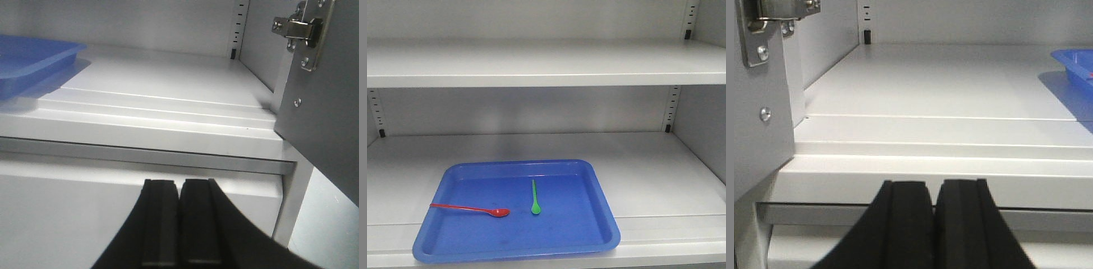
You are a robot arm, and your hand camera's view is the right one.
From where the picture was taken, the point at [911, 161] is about 27 cm away.
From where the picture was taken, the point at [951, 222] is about 9 cm away.
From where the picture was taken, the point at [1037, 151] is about 27 cm away.
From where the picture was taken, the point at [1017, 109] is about 35 cm away.
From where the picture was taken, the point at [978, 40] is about 66 cm away.
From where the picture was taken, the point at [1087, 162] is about 26 cm away.
